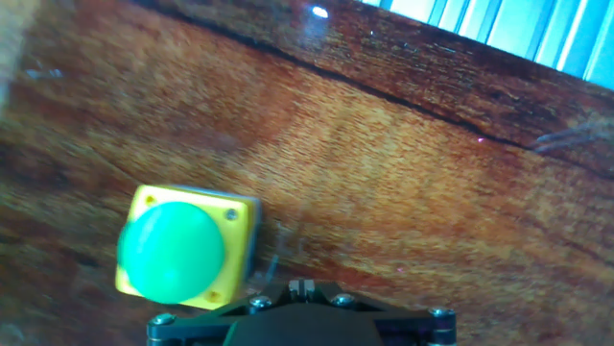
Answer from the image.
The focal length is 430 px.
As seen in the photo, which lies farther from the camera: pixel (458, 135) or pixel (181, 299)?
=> Pixel (458, 135).
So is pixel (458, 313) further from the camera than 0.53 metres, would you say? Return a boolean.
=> false
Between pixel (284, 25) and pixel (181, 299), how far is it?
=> Approximately 0.216 metres.
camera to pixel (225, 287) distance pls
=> Close to 0.278 metres.
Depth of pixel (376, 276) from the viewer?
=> 0.334 metres from the camera.
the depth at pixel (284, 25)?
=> Approximately 0.343 metres.
